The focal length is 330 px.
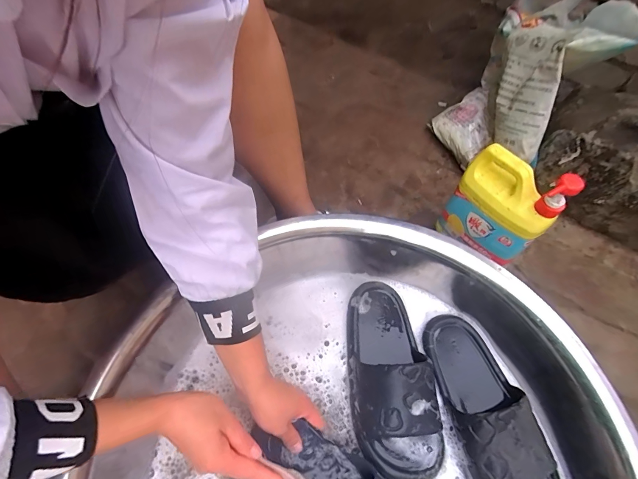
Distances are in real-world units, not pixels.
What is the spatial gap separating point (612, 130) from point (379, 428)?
2.107ft

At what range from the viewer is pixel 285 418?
0.414 meters

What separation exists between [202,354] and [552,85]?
71.5cm

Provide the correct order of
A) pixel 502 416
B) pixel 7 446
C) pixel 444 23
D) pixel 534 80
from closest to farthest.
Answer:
1. pixel 7 446
2. pixel 502 416
3. pixel 534 80
4. pixel 444 23

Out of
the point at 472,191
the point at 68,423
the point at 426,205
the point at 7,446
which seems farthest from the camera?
the point at 426,205

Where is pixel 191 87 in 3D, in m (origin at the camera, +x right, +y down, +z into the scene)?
(-0.097, -0.115, 0.258)

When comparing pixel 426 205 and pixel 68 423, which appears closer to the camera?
pixel 68 423

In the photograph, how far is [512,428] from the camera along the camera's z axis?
378 mm

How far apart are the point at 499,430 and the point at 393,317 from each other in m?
0.191

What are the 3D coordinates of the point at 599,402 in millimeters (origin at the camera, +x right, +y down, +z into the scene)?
(315, 183, 371)

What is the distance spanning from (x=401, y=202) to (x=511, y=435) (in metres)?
0.467

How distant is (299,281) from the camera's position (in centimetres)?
57.5

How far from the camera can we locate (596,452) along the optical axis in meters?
0.372

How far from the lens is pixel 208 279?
1.145 ft

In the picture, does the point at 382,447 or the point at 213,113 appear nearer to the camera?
the point at 213,113

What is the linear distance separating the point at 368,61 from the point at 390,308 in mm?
785

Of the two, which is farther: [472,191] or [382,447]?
[472,191]

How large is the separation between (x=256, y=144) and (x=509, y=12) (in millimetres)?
636

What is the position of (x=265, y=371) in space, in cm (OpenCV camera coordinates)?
(-6.5, 16.2, 40.4)

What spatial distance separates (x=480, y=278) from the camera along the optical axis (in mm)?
476

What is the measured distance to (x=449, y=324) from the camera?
1.676ft

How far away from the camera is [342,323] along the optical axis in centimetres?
53.2

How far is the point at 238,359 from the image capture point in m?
0.393
